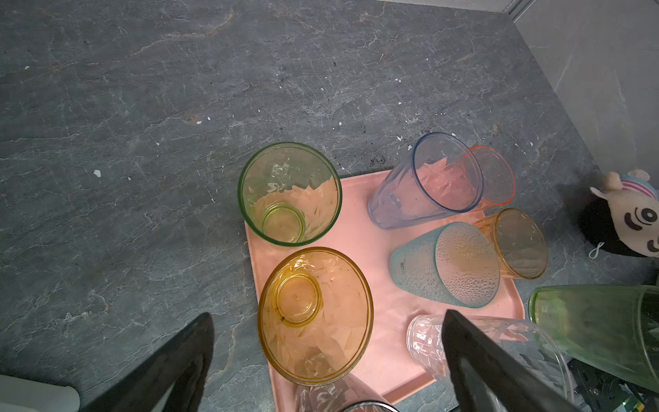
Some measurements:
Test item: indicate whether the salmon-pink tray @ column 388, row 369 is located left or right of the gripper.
Confirmed: right.
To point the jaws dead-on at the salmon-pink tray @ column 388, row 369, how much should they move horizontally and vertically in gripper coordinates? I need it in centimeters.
The gripper should go 7.6 cm right and 22.9 cm down.
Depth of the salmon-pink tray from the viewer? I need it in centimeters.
About 29.2 cm from the camera.
